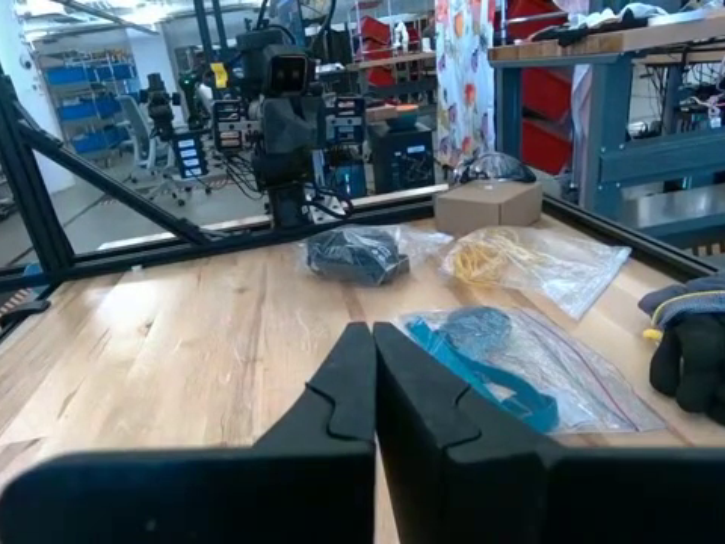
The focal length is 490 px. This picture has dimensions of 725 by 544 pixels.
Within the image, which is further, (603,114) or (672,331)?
(603,114)

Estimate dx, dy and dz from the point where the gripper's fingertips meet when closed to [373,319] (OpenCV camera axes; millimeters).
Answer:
(8, 29, 386)

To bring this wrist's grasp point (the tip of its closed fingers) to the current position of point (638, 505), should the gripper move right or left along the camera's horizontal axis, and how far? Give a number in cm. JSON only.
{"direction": "right", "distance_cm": 1.8}

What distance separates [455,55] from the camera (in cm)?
358.6

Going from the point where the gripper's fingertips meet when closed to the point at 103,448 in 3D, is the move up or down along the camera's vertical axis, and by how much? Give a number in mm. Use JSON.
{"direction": "down", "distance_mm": 116}

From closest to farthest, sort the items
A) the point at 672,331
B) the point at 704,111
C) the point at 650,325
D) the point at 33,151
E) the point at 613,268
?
the point at 672,331, the point at 650,325, the point at 613,268, the point at 33,151, the point at 704,111

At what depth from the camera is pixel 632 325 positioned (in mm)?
433

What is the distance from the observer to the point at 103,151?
14.826ft

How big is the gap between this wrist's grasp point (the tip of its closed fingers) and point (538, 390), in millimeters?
269

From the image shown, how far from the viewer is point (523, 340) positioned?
1.406 ft

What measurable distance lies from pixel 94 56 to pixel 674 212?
4740 millimetres

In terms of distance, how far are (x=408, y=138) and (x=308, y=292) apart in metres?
2.457

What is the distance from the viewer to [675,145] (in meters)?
1.380

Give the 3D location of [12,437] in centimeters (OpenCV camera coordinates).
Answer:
(-28.9, 13.7, 38.0)

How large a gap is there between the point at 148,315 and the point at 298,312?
0.621 feet

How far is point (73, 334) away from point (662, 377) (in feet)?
1.895

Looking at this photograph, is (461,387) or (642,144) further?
(642,144)

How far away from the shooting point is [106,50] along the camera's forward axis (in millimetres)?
4346

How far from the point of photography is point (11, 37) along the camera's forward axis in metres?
4.039

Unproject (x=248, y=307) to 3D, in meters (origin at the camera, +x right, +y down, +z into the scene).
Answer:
(-0.131, 0.041, 0.552)

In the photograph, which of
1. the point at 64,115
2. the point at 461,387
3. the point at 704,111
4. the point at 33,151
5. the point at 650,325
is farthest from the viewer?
the point at 64,115

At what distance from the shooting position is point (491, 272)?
540mm

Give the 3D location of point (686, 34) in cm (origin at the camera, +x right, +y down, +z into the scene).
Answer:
(80.3, -59.1, 126.6)

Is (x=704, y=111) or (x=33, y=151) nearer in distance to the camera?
(x=33, y=151)

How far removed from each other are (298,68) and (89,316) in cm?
39.3

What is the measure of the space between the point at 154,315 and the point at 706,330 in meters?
0.528

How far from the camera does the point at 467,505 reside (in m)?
0.055
